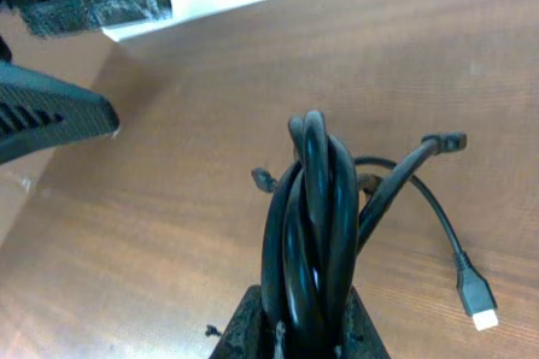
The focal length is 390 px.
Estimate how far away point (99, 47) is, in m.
0.982
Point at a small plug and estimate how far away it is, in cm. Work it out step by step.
Location: (473, 288)
Edges: (461, 253), (487, 327)
Size in the image = sqrt((487 - 461)^2 + (327 - 253)^2) = 78 px
True size: about 5.8 cm
Depth = focal length * true size / size in the image = 390 * 5.8 / 78 = 29.0 cm
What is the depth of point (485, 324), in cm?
29.7
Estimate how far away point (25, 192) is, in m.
0.871
